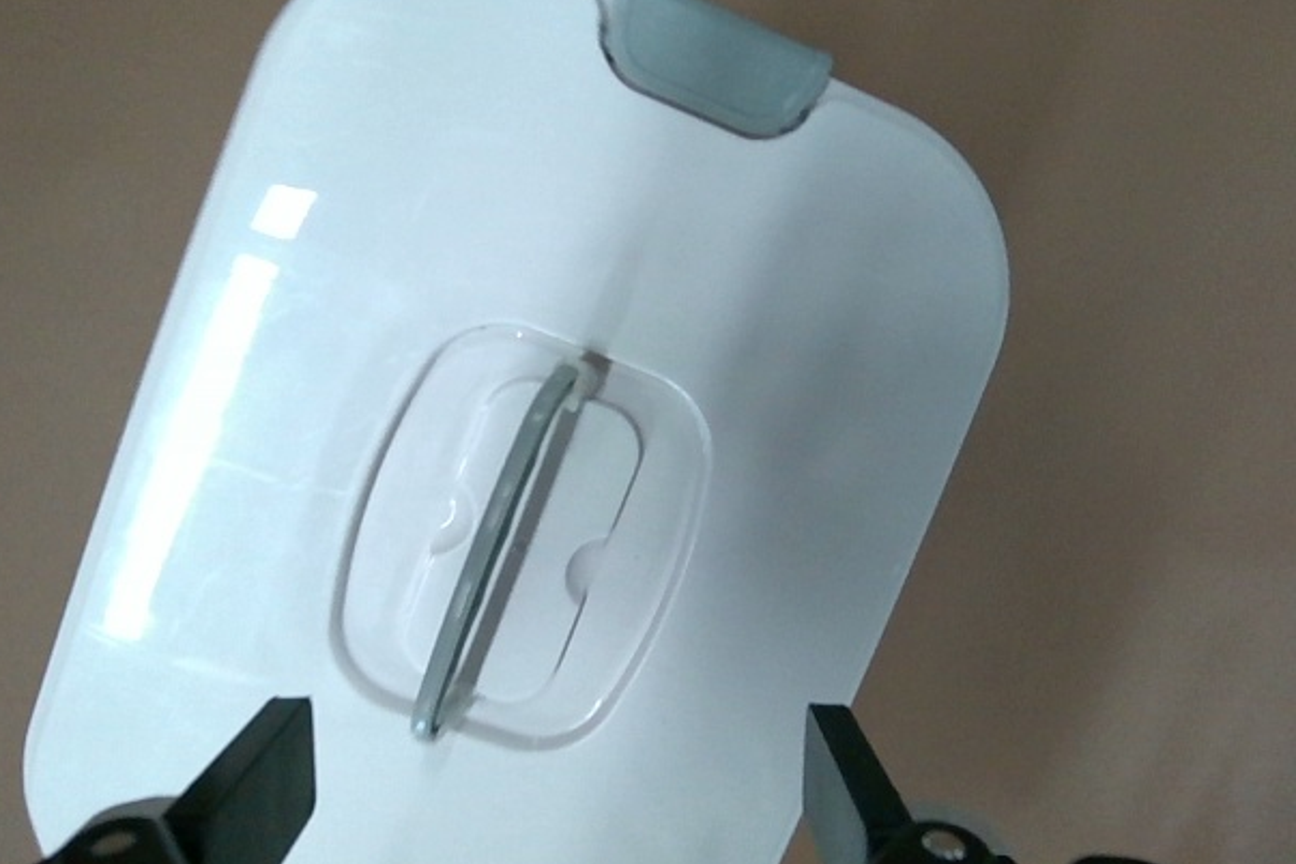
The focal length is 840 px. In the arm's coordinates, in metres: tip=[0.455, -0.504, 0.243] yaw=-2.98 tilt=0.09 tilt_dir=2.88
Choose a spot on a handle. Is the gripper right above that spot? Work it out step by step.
Handle: at (488, 546)
Going straight down, the gripper lands at: (555, 567)
Offset right in the image ≈ -0.021 m
Offset up in the image ≈ 0.008 m
Image right, in the arm's axes = (cos(yaw), sin(yaw)) = (cos(-2.98), sin(-2.98)) = (-0.987, -0.161)
Image up, in the arm's axes = (-sin(yaw), cos(yaw)) = (0.161, -0.987)
Move = offset right * image right + offset up * image up = -0.021 * (-0.987, -0.161) + 0.008 * (0.161, -0.987) = (0.022, -0.005) m
Goal = tip + move = (0.455, -0.504) + (0.022, -0.005) = (0.477, -0.509) m
Length of the move = sqrt(0.022^2 + (-0.005)^2) = 0.023 m
Lined up (within 0.02 m)? 0.023 >= 0.02, so no
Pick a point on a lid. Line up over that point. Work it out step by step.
Lid: at (781, 353)
Going straight down, the gripper lands at: (555, 567)
Offset right in the image ≈ 0.072 m
Offset up in the image ≈ 0.065 m
Image right, in the arm's axes = (cos(yaw), sin(yaw)) = (cos(-2.98), sin(-2.98)) = (-0.987, -0.161)
Image up, in the arm's axes = (-sin(yaw), cos(yaw)) = (0.161, -0.987)
Move = offset right * image right + offset up * image up = 0.072 * (-0.987, -0.161) + 0.065 * (0.161, -0.987) = (-0.061, -0.076) m
Goal = tip + move = (0.455, -0.504) + (-0.061, -0.076) = (0.394, -0.580) m
Length of the move = sqrt((-0.061)^2 + (-0.076)^2) = 0.097 m
Already lined up (within 0.02 m)? 0.097 >= 0.02, so no
